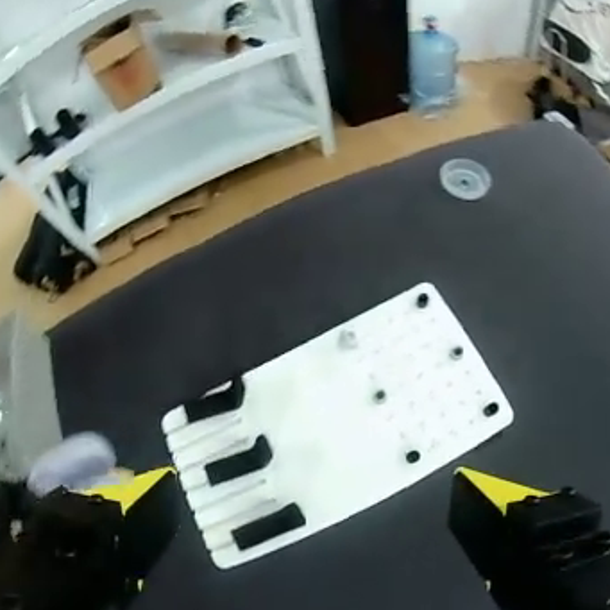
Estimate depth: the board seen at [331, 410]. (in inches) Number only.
13.0
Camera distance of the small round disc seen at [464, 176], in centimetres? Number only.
41.5
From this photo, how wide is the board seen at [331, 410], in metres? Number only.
0.159
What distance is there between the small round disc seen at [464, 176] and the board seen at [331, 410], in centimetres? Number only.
32.6
